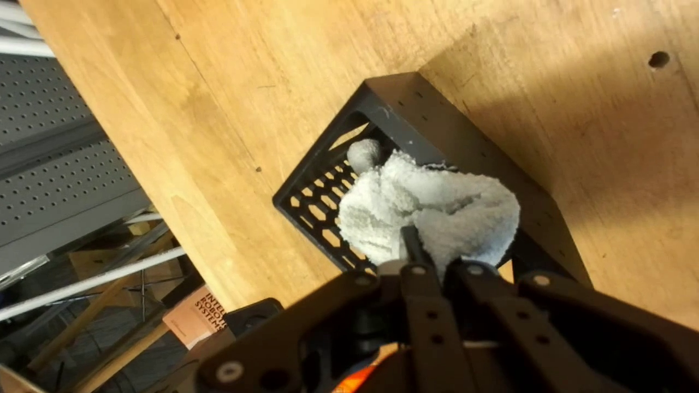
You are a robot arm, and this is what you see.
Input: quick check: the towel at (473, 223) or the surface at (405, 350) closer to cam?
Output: The surface at (405, 350).
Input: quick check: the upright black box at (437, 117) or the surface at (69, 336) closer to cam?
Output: The upright black box at (437, 117).
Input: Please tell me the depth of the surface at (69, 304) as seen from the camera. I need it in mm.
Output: 1765 mm.
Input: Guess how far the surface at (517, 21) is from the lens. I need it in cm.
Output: 25.4 cm.
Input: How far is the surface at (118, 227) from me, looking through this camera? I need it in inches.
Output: 70.1 in.
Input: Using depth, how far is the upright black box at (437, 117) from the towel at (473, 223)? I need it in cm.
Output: 9.9 cm.
